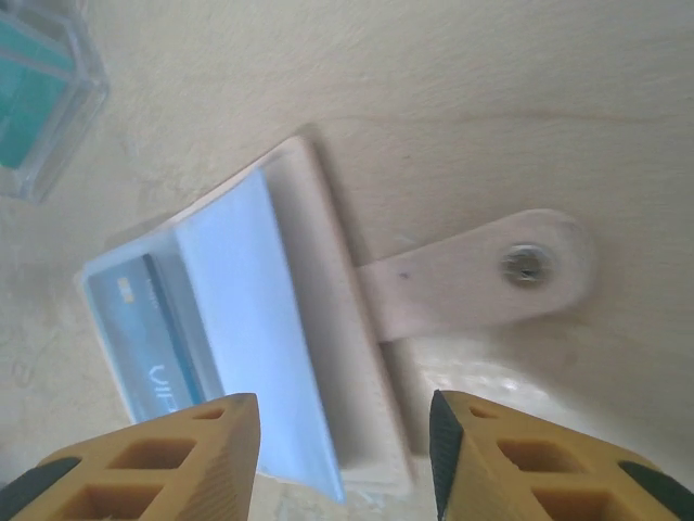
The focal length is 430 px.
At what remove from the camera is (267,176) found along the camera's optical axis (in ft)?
0.448

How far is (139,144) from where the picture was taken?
0.568 ft

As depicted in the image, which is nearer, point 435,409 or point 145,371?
point 435,409

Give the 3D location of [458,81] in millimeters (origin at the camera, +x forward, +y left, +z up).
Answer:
(98, -26, 40)

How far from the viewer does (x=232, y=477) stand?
2.94 inches

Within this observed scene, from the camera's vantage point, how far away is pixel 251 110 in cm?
13.5

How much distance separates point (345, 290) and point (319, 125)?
0.159 ft

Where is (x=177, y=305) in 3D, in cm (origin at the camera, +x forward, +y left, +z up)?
(16.4, 6.4, -1.8)

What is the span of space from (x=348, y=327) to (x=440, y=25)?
0.084 m

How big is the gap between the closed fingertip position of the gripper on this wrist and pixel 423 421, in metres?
0.039

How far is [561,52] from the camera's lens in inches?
3.37

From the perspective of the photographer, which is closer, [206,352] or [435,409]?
[435,409]

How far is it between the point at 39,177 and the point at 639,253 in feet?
0.868

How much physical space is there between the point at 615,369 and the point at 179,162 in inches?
5.97

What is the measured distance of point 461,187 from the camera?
10.2 cm

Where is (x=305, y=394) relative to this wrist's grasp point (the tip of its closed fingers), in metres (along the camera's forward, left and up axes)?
(0.039, 0.013, -0.009)

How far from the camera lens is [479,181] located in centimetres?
10.0

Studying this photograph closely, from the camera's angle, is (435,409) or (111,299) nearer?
(435,409)

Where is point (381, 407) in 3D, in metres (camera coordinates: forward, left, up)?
(0.129, -0.011, -0.045)

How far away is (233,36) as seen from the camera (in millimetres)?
133

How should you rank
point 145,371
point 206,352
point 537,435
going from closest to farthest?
point 537,435, point 206,352, point 145,371

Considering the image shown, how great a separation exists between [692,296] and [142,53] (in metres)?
0.184

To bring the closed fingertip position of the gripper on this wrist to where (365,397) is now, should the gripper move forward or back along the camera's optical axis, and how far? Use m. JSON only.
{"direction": "forward", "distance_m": 0.038}

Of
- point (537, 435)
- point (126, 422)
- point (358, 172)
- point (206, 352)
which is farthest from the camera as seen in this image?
point (126, 422)

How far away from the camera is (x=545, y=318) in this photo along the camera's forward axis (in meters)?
0.098

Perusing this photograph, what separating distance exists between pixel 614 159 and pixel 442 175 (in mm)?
36

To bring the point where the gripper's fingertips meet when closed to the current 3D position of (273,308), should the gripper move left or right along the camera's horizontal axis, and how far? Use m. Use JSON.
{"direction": "left", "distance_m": 0.023}
